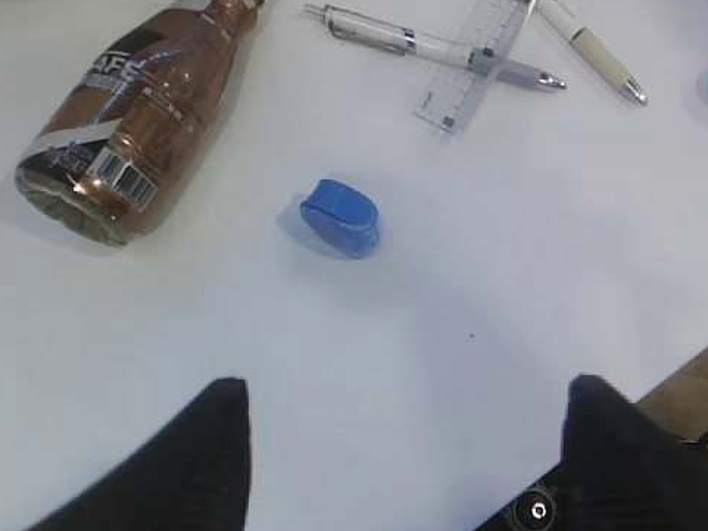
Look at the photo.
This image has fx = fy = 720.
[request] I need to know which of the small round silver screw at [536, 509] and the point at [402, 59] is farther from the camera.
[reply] the point at [402, 59]
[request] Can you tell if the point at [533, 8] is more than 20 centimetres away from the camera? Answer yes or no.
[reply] yes
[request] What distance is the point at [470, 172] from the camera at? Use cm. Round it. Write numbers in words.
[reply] thirty-eight centimetres
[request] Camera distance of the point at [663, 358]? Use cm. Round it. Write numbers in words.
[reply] thirty-five centimetres
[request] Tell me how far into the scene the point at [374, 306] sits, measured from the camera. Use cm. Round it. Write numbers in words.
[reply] thirty-five centimetres
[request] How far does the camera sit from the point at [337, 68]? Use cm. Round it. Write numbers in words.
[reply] thirty-nine centimetres
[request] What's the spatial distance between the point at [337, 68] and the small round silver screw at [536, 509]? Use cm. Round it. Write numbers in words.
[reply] twenty-four centimetres
